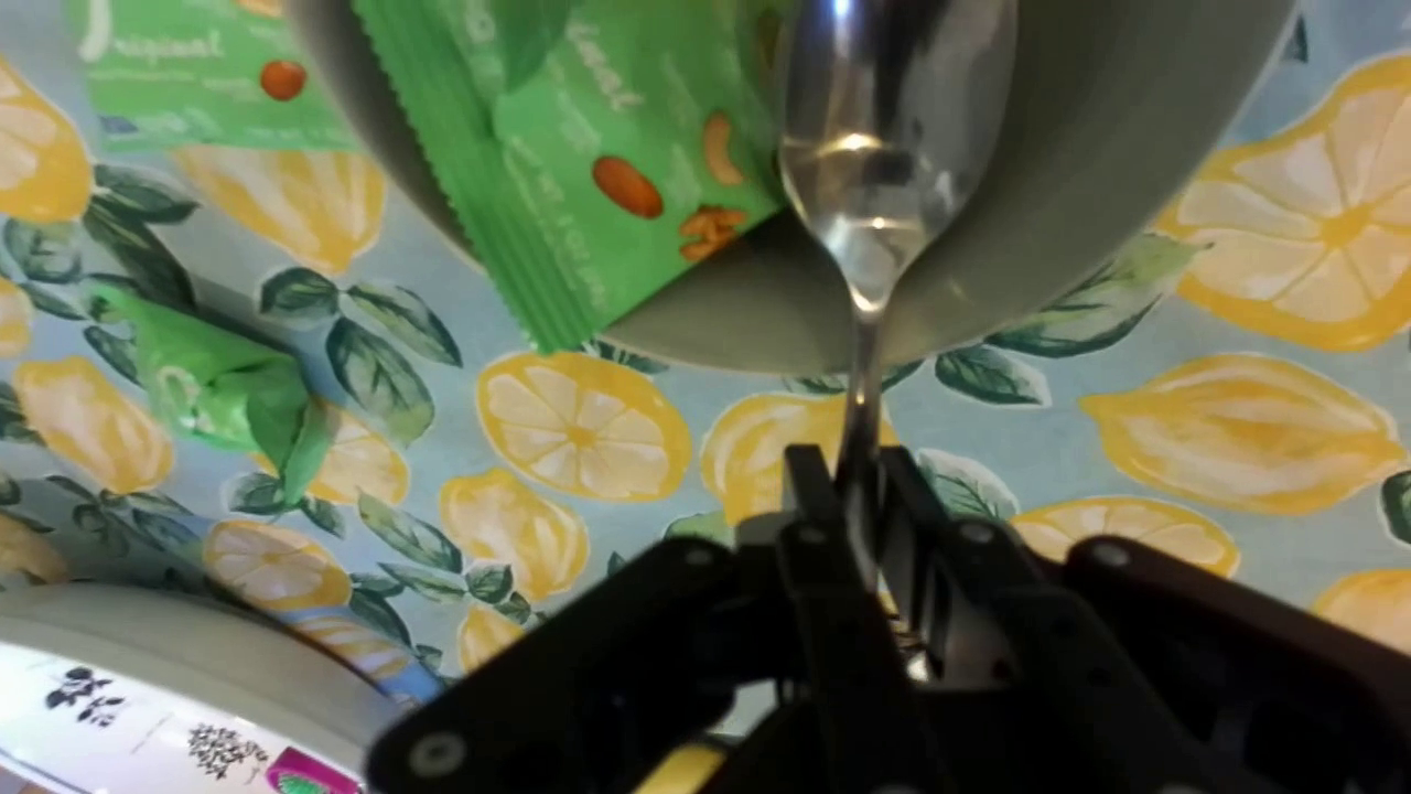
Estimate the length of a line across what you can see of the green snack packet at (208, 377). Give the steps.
True size ≈ 4.1 cm
Edges: (173, 431), (238, 335)
Size in pixels = √((238 - 173)² + (431 - 335)²) = 116 px
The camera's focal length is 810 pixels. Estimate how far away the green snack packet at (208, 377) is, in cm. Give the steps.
Distance from the camera = focal length · true size / size in pixels = 810 · 4.1 / 116 = 28.6 cm
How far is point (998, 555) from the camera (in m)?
0.120
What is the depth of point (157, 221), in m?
0.261
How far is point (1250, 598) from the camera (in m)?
0.109
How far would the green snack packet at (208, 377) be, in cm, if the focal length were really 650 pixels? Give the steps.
Distance from the camera = focal length · true size / size in pixels = 650 · 4.1 / 116 = 23.0 cm
